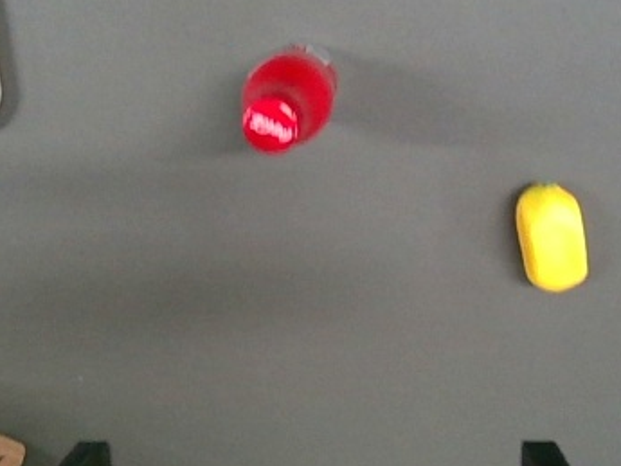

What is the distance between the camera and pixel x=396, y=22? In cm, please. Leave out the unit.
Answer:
47.6
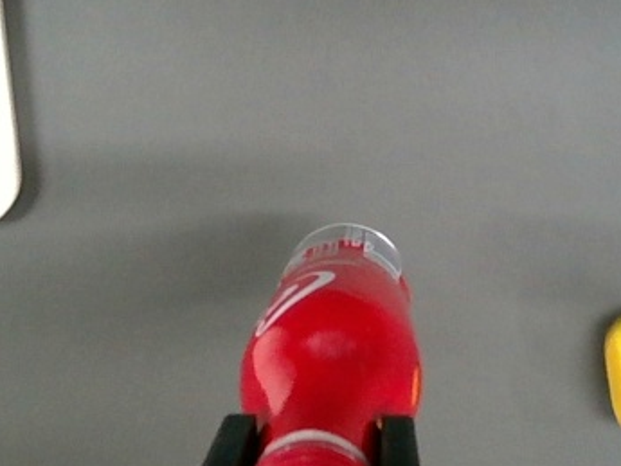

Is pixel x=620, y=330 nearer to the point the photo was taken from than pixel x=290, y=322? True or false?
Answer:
False.
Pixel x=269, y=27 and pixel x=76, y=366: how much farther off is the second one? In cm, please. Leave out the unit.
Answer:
7.7
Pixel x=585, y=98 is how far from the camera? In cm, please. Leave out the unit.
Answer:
40.0
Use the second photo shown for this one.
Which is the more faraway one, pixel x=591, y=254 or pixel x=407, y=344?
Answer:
pixel x=591, y=254
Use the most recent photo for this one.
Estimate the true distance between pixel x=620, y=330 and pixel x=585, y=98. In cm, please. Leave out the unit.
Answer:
14.4
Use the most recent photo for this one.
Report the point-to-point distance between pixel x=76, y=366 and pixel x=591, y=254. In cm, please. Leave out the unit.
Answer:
34.8
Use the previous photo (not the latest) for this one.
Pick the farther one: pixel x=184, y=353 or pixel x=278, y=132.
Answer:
pixel x=184, y=353
